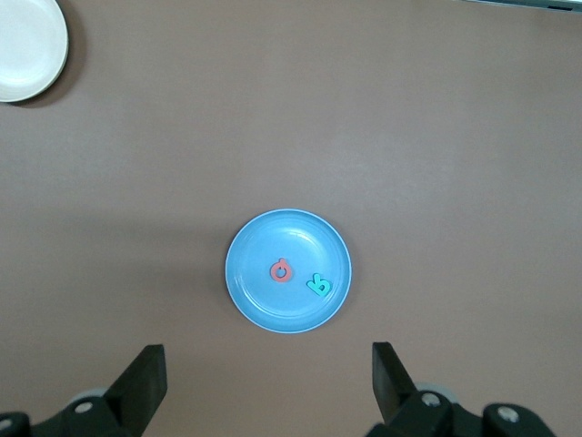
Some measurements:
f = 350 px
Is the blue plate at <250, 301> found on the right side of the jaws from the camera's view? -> No.
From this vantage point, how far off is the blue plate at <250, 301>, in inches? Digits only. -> 22.3
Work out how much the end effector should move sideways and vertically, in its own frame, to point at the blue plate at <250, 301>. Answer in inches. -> left by 2.1; down by 4.6
